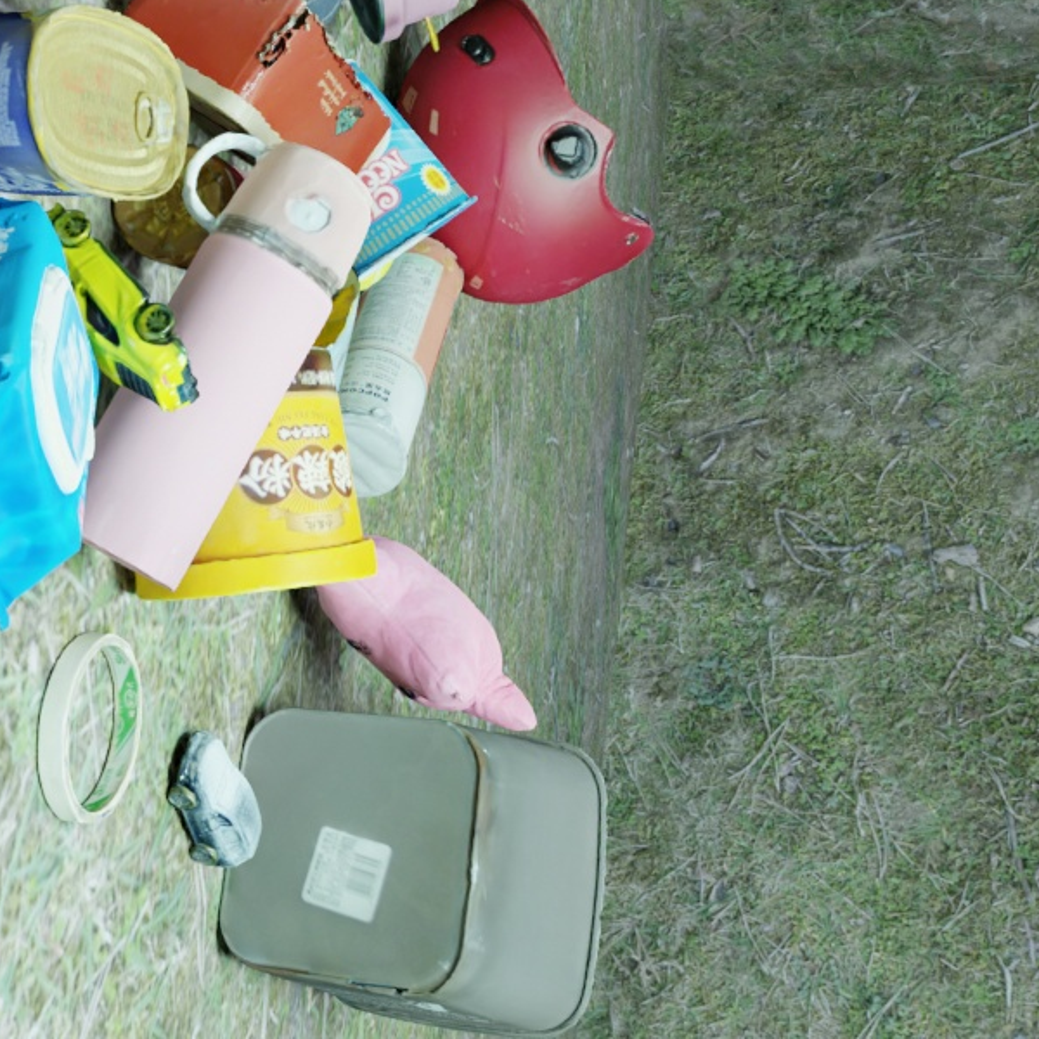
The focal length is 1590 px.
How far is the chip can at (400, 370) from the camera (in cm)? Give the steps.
Edges: (436, 240), (359, 496)
Physical size parallel to the image plane ≈ 18.5 cm
Size in the image = √((436 - 359)² + (496 - 240)²) = 267 px
Distance = focal length × physical size / size in the image = 1590 × 18.5 / 267 = 110.2 cm
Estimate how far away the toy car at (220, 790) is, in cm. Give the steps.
Edges: (186, 733), (240, 865)
Physical size parallel to the image plane ≈ 7.8 cm
Size in the image = √((240 - 186)² + (865 - 733)²) = 143 px
Distance = focal length × physical size / size in the image = 1590 × 7.8 / 143 = 86.7 cm
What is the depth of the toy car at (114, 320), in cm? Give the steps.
Edges: (79, 211), (145, 398)
Physical size parallel to the image plane ≈ 8.2 cm
Size in the image = √((145 - 79)² + (398 - 211)²) = 198 px
Distance = focal length × physical size / size in the image = 1590 × 8.2 / 198 = 65.8 cm
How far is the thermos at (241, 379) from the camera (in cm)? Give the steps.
Edges: (304, 145), (128, 569)
Physical size parallel to the image plane ≈ 20.2 cm
Size in the image = √((304 - 128)² + (569 - 145)²) = 459 px
Distance = focal length × physical size / size in the image = 1590 × 20.2 / 459 = 70.0 cm
